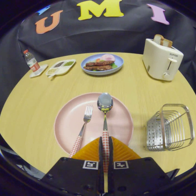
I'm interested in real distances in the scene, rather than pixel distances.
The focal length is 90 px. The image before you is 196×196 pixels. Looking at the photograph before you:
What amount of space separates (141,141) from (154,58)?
0.319m

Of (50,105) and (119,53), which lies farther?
(119,53)

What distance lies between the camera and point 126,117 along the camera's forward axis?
0.204 metres

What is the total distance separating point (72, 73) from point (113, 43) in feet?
1.428

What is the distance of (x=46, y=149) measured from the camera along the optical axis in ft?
0.569

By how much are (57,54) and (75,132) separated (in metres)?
0.777

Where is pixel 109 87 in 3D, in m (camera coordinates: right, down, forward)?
(0.039, -0.045, 0.307)

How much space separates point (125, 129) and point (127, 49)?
0.665 metres

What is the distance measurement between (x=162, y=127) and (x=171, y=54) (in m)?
0.281

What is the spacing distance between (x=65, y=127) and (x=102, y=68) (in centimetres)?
27.6

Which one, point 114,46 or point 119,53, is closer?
point 119,53

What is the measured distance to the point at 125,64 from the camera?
1.325ft

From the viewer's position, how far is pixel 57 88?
0.339 meters

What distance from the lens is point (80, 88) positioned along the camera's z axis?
1.045 feet

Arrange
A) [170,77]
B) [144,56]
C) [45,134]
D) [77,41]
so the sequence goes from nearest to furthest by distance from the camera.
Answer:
[45,134]
[170,77]
[144,56]
[77,41]

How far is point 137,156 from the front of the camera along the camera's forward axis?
0.068 m

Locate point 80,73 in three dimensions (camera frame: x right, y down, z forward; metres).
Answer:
(-0.080, -0.127, 0.384)

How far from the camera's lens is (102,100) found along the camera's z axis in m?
0.184

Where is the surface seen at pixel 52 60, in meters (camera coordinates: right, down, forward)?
(-0.381, -0.344, 0.570)

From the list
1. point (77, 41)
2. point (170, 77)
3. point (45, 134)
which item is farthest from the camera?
point (77, 41)

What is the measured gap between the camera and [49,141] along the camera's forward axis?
0.633 feet

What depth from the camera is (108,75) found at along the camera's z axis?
13.98 inches

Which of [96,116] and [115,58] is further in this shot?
[115,58]
